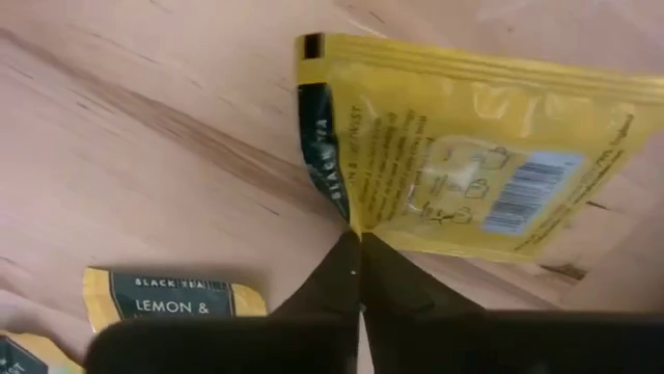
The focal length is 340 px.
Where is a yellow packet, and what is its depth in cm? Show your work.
Pixel: (464, 144)
Edge pixels: (301, 131), (610, 175)
Size in pixels = sqrt((610 - 301)^2 + (175 - 131)^2) = 312 px
Actual size: about 8.5 cm
Distance from the camera = focal length * actual size / size in pixels = 340 * 8.5 / 312 = 9.3 cm
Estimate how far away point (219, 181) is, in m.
0.096
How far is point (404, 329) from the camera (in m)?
0.064
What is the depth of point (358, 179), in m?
0.095
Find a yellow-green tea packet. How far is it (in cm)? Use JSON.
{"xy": [31, 356], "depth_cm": 12.2}
